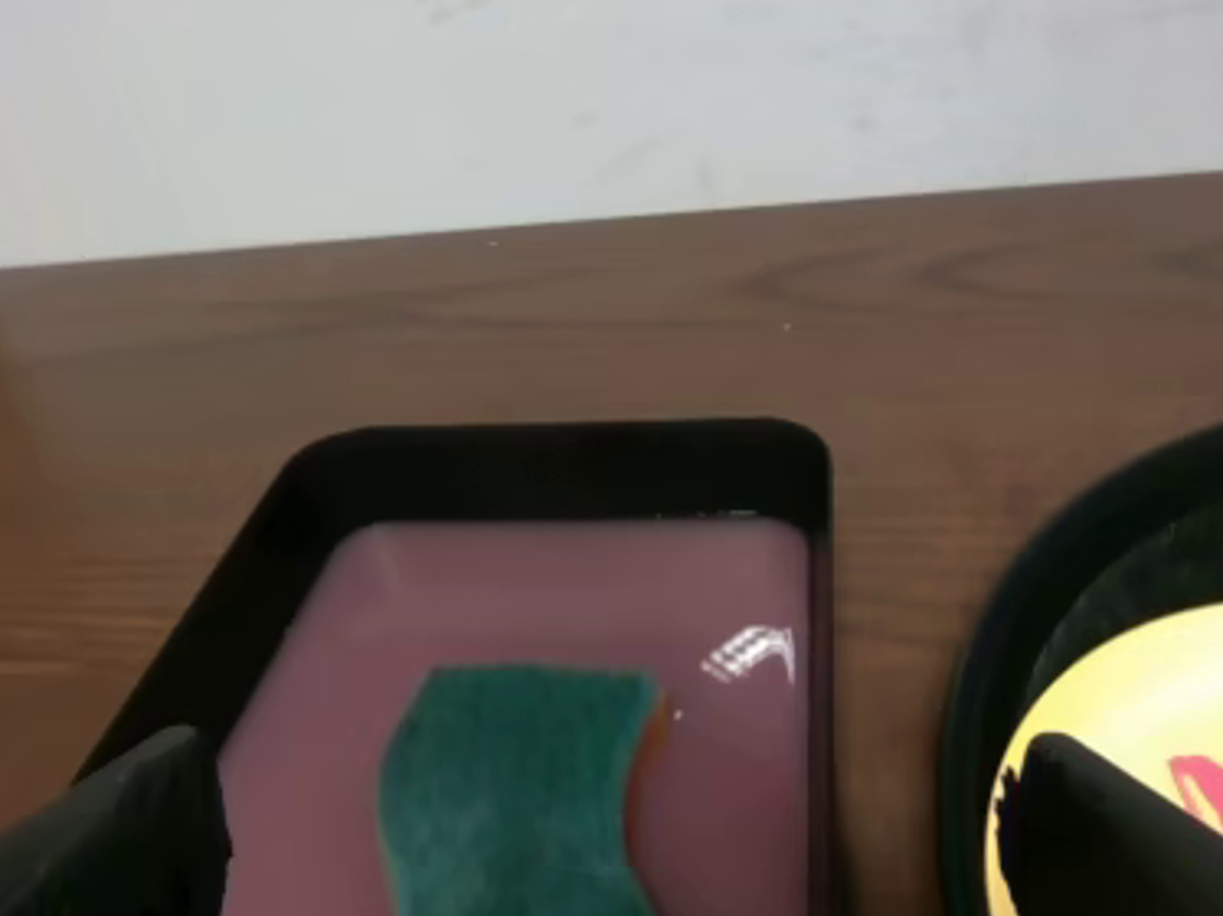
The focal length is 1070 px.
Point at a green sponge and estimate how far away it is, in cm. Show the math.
Position in the image: (511, 763)
Endpoints: (380, 830), (622, 830)
Size in pixels = 622 - 380 = 242 px
Actual size: about 5.9 cm
Distance from the camera = focal length * actual size / size in pixels = 1070 * 5.9 / 242 = 26.1 cm
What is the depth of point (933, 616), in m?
0.325
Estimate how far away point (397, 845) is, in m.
0.253
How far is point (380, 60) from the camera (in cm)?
57.6
